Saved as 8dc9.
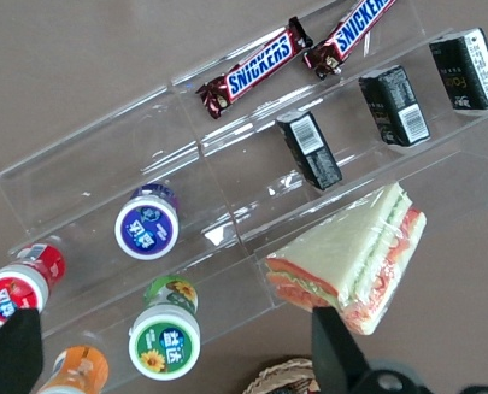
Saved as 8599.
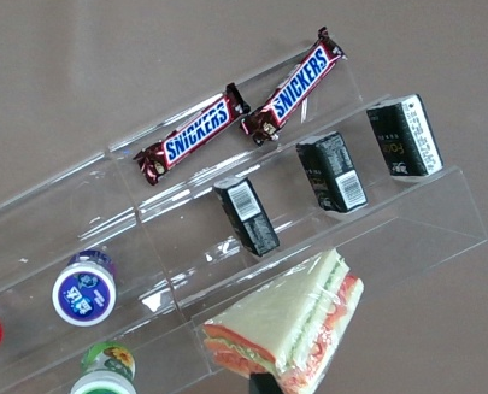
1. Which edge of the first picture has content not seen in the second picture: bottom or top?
Bottom.
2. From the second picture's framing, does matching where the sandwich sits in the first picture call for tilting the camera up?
No.
